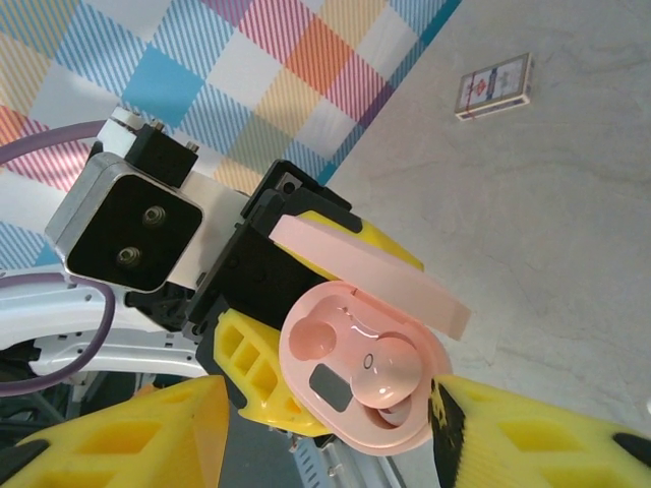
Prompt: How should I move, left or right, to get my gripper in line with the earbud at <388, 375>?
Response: Going by the photo, right.

